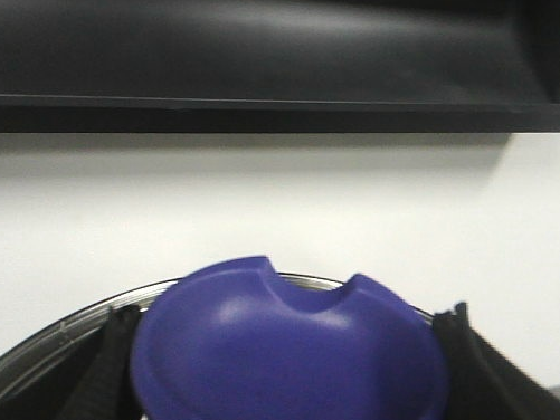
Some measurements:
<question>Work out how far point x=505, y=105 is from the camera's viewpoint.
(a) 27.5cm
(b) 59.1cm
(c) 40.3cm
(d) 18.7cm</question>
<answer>c</answer>
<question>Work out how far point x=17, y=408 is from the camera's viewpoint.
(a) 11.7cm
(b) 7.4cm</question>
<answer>b</answer>
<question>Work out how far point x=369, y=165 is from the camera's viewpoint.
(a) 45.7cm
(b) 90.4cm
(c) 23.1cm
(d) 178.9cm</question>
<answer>a</answer>
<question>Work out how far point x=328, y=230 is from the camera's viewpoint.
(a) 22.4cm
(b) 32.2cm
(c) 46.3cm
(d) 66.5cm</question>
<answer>c</answer>
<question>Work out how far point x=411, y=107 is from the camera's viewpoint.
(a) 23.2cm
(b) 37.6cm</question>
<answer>b</answer>
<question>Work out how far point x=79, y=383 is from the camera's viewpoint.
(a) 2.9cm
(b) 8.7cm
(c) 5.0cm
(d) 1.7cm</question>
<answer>b</answer>
